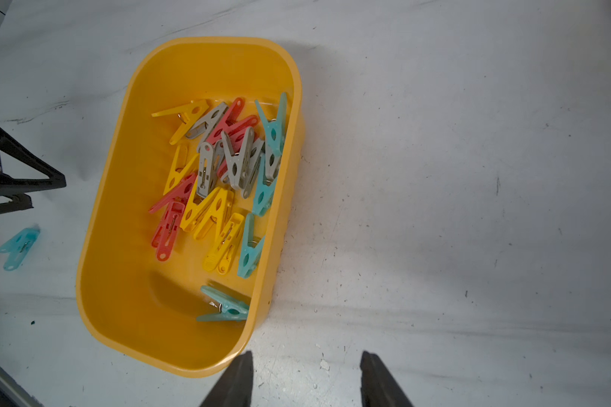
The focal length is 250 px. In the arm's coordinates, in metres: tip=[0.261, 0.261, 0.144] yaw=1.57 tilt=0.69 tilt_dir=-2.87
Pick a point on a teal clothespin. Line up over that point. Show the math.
Teal clothespin: at (232, 307)
Spot straight below the gripper: (341, 317)
Offset right in the image: about -0.098 m
Offset up in the image: about 0.006 m
Image right, in the arm's axes = (cos(yaw), sin(yaw)) = (cos(1.57), sin(1.57)) = (0.001, 1.000)
Image up, in the arm's axes = (-sin(yaw), cos(yaw)) = (-1.000, 0.001)
Move = offset right * image right + offset up * image up = -0.098 * (0.001, 1.000) + 0.006 * (-1.000, 0.001) = (-0.006, -0.098) m
Target = tip + move = (0.261, 0.261) + (-0.006, -0.098) = (0.255, 0.163) m
Distance to move = sqrt((-0.006)^2 + (-0.098)^2) = 0.098 m
Already lined up (within 0.02 m)? 0.098 >= 0.02, so no
